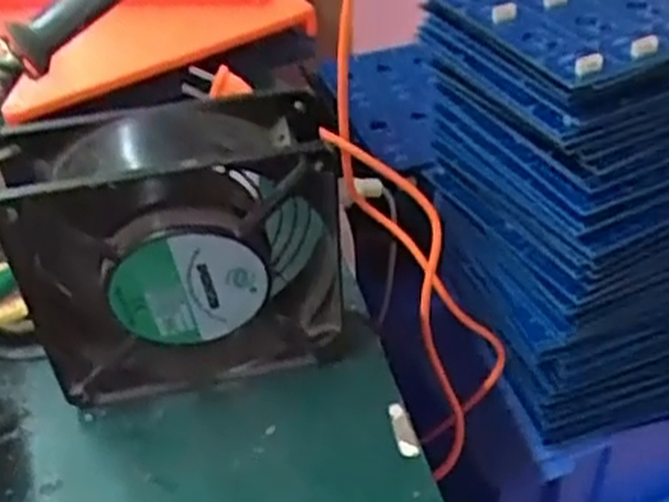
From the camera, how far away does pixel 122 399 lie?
38.2 cm

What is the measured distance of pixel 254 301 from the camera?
358 mm

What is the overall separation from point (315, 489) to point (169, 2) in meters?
0.339

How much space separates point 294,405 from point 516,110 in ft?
1.014

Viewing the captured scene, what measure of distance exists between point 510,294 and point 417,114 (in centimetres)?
24.9

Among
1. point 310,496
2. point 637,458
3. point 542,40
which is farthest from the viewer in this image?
point 637,458

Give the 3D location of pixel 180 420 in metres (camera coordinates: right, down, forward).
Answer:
(-0.064, 0.070, 0.372)

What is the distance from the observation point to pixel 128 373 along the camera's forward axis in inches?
14.99

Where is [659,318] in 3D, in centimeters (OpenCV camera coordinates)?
(24.1, 5.0, 65.9)

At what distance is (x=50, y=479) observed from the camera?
35.7 cm

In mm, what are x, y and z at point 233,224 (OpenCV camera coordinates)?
(-37, -10, 330)

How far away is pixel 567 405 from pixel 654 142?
0.766ft

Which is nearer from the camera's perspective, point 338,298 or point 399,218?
point 338,298

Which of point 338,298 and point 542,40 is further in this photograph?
point 542,40

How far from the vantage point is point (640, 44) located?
52.5cm

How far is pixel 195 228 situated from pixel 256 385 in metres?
0.090

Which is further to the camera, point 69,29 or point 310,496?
point 69,29

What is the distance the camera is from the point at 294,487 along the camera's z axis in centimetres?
35.1

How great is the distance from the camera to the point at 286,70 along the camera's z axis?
597 millimetres

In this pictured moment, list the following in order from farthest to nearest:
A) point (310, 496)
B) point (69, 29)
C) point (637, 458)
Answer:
point (637, 458)
point (69, 29)
point (310, 496)

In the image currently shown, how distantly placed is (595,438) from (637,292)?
16.0 cm

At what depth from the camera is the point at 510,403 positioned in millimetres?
773

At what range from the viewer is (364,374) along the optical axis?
0.388m
